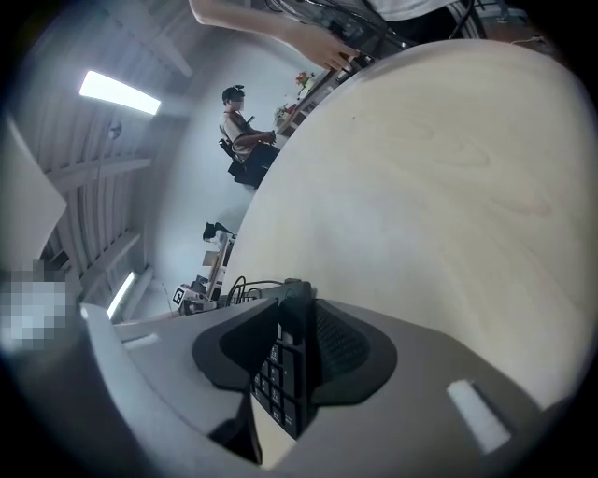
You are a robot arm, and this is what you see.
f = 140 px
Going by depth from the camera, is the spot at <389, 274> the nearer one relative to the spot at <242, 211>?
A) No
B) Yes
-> B
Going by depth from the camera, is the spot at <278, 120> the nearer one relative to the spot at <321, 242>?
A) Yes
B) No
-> B
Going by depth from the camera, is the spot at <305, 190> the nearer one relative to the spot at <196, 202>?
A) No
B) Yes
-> B
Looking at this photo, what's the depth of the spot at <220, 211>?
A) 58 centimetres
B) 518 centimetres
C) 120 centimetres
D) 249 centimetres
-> D
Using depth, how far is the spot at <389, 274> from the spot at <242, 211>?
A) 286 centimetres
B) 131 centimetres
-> A
